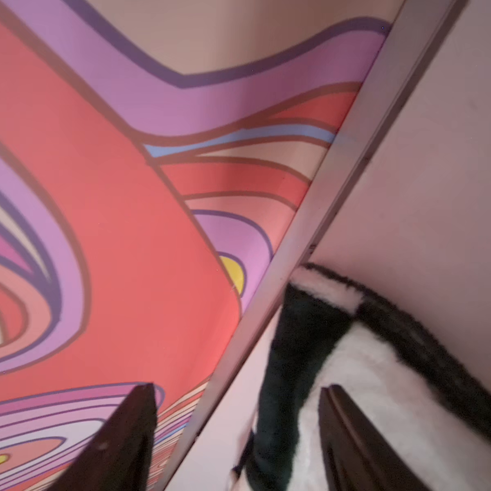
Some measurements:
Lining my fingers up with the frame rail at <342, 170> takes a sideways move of 4.9 cm to the right.
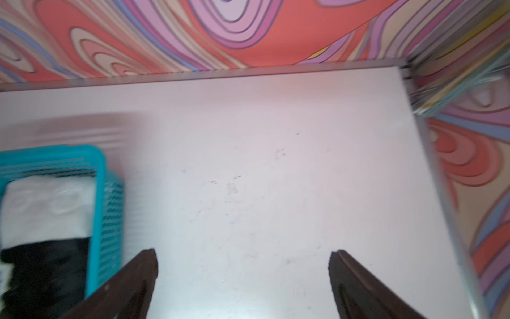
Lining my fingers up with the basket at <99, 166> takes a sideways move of 23.7 cm to the left.
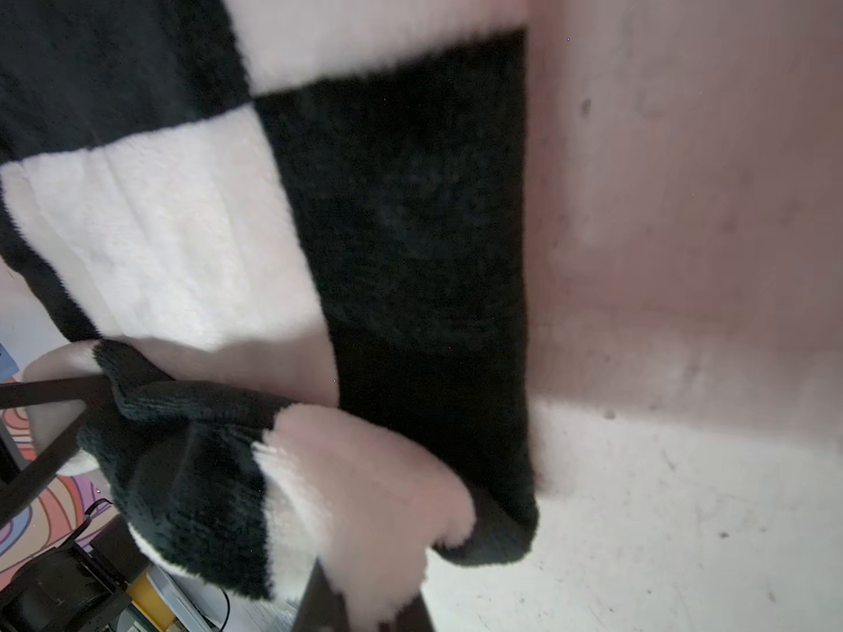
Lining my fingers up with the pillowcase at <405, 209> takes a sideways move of 0.5 cm to the right.
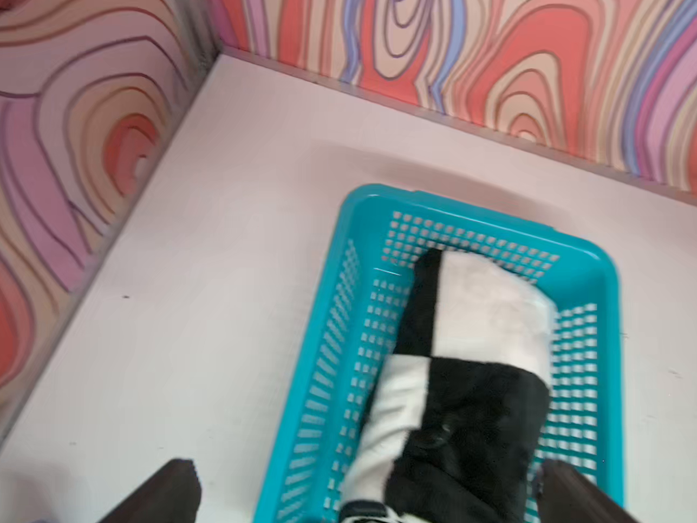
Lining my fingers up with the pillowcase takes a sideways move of 7.7 cm to the right.
